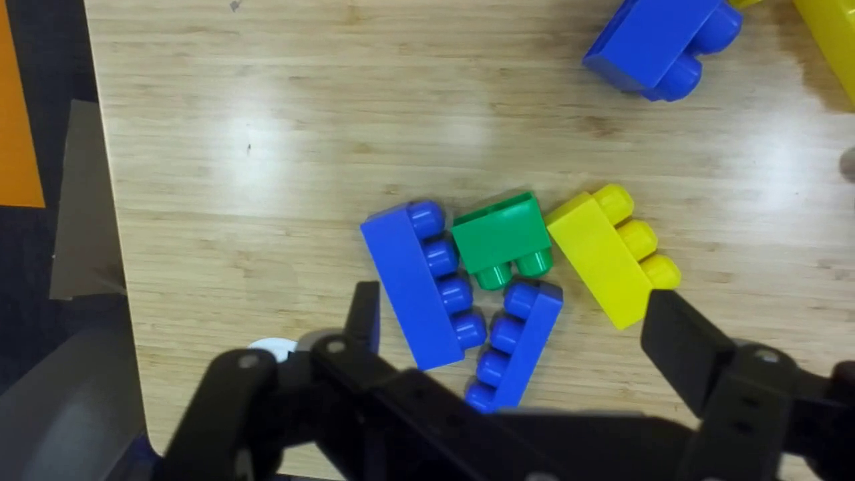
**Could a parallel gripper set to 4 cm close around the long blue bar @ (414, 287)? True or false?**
False

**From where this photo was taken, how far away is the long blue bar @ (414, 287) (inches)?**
Around 14.1 in.

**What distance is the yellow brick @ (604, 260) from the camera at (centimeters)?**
I'd say 34.0 cm.

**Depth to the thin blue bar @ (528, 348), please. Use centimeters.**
That's 36.0 cm.

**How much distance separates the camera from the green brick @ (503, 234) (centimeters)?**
Estimated at 34.4 cm.

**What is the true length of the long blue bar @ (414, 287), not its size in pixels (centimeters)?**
It's about 12.4 cm long.

